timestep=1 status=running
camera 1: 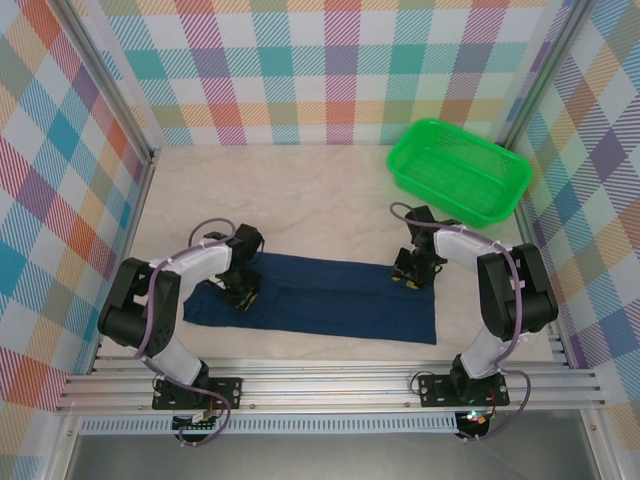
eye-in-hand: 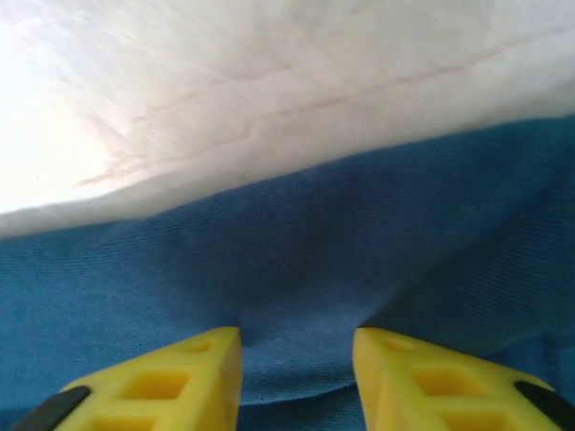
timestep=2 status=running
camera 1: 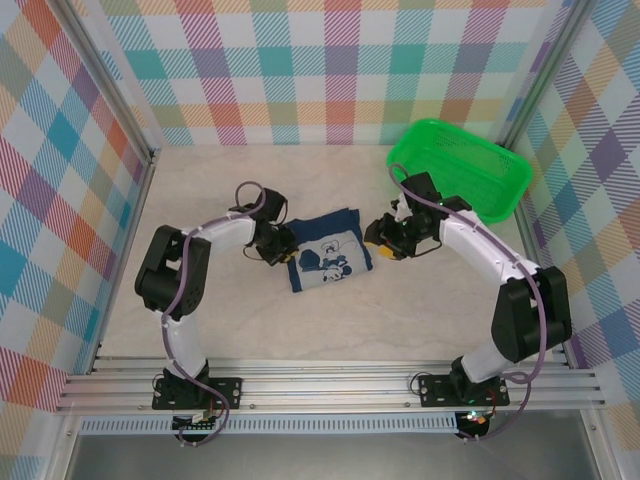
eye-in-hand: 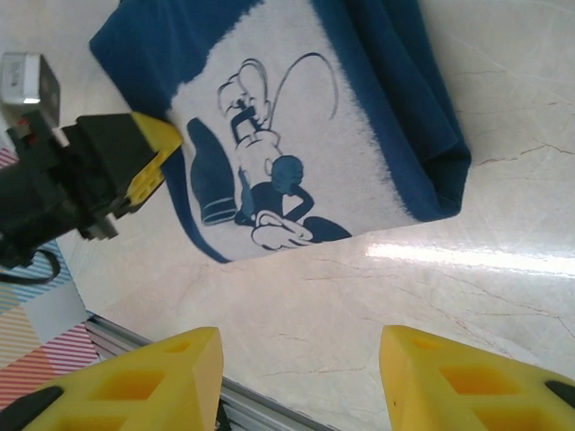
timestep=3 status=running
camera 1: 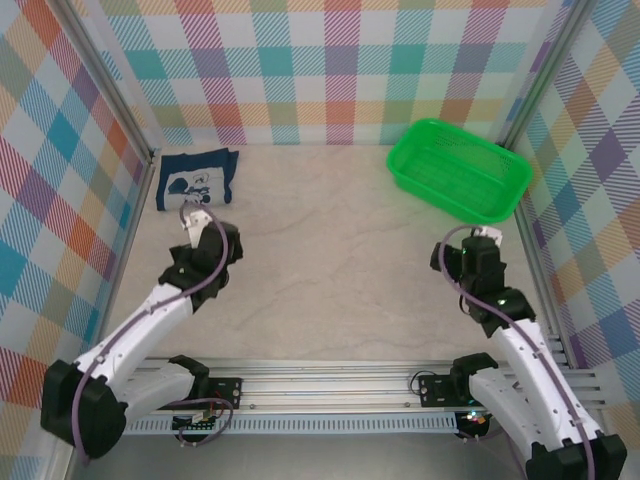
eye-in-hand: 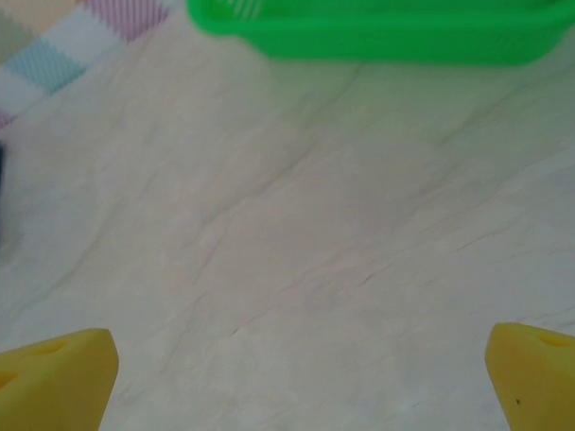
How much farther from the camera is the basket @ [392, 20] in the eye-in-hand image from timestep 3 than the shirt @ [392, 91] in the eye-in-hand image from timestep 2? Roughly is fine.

11 cm

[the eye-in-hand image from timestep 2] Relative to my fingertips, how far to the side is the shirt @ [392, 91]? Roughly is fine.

5 cm to the right

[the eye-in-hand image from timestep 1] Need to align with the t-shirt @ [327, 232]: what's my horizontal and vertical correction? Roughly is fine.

1 cm to the right and 3 cm up

